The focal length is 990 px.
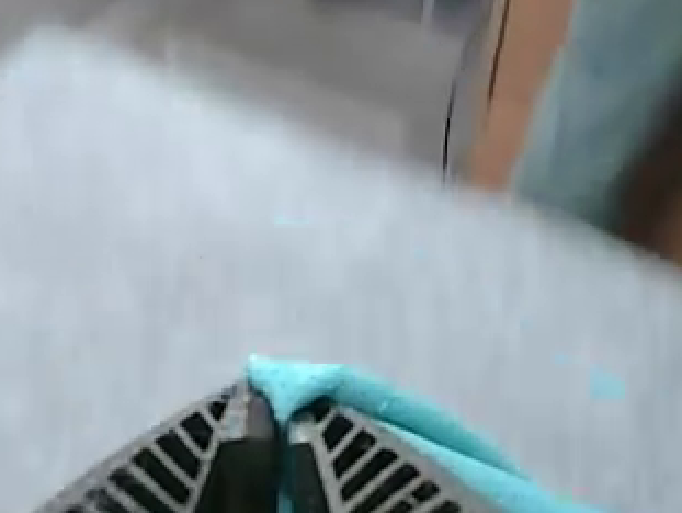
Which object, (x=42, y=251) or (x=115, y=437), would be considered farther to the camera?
(x=42, y=251)

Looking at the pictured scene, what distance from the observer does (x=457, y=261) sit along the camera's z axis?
471 mm

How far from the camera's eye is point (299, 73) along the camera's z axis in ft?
5.763

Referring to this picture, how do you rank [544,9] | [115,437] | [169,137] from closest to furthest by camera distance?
[115,437] → [169,137] → [544,9]

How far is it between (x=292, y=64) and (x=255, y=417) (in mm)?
1687

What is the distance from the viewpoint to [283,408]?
0.128 m

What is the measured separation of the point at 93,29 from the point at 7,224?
1431mm

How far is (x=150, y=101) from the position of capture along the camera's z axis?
532 mm

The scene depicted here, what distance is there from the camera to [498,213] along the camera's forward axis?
1.608 ft

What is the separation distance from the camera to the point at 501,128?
1.360m

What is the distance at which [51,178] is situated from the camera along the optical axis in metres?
0.496

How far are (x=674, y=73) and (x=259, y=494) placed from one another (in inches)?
36.47

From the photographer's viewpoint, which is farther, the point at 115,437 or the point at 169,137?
the point at 169,137

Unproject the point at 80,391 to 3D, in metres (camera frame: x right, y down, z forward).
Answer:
(-0.109, 0.056, 0.420)

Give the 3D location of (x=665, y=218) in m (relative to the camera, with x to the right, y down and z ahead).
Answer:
(0.400, -0.048, 1.242)

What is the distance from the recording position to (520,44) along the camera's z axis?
1.249 metres

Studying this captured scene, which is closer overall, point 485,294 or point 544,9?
point 485,294

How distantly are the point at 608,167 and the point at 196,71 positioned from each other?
2.976 feet

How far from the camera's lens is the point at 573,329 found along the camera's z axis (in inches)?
17.65

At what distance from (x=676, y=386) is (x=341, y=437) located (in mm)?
342

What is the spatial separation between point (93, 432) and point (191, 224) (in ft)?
0.382

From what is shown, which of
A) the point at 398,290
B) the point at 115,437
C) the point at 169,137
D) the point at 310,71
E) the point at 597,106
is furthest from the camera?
the point at 310,71

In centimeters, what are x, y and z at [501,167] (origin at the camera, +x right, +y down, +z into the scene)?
(22.6, -12.5, 140.8)
